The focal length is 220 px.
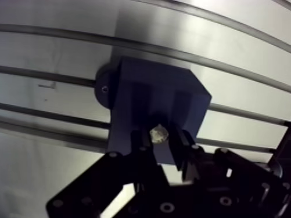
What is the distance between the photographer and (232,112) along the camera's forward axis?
27.1cm

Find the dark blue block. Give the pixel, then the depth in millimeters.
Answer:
[165, 95], 171 millimeters

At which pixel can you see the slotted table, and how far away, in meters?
(20, 63), 0.214 meters

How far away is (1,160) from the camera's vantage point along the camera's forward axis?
263mm

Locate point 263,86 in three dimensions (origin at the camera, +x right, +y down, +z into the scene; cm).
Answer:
(15.0, -2.9, 25.2)

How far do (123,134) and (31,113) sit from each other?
0.139 metres

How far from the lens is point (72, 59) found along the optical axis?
22.0cm

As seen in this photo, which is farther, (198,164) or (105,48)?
(105,48)

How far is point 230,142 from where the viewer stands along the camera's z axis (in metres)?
0.292

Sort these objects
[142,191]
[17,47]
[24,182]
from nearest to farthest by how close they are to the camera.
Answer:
1. [142,191]
2. [17,47]
3. [24,182]

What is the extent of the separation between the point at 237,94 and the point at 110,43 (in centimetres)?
15.9

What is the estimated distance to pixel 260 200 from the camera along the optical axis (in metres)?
0.101

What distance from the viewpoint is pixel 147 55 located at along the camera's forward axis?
22.5 cm

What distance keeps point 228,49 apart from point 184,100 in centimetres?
10.1

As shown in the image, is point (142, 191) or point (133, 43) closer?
point (142, 191)

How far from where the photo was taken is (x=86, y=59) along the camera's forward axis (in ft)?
0.725

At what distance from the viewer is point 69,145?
261mm

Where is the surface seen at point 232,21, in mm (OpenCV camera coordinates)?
(97, -96, 219)

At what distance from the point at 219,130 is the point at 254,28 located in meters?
0.134
